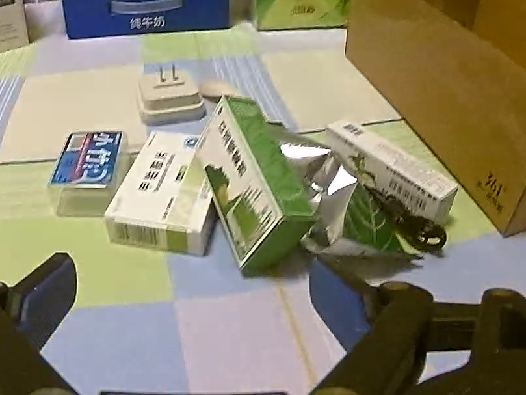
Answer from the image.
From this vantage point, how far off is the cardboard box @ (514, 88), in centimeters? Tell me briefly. The cardboard box @ (514, 88) lies at roughly 30 cm from the camera.
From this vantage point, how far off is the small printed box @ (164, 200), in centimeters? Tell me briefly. The small printed box @ (164, 200) lies at roughly 35 cm from the camera.
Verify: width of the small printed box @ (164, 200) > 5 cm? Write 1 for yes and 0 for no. 1
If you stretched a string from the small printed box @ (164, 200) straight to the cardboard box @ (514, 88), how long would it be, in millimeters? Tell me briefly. Going straight from the small printed box @ (164, 200) to the cardboard box @ (514, 88) covers 272 mm.
